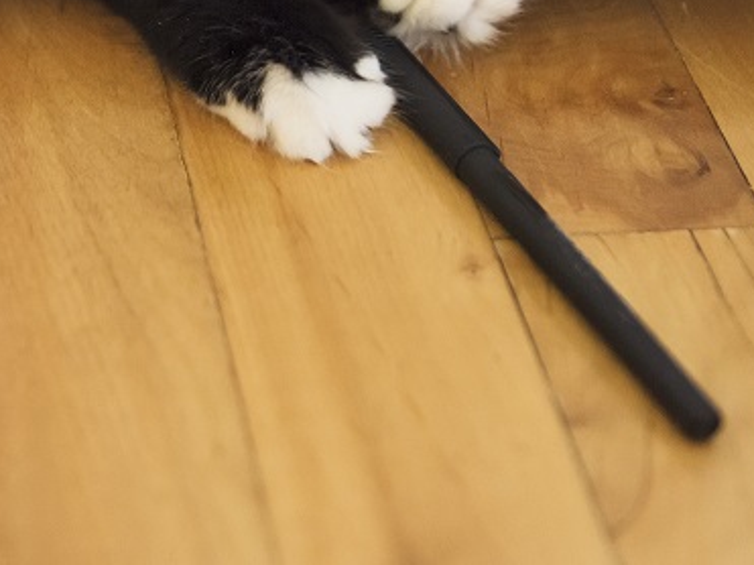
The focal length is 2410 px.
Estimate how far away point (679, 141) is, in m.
0.423
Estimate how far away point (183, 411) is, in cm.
37.3
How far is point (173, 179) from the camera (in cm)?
41.1
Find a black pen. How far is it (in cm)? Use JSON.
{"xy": [541, 236], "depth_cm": 39.4}
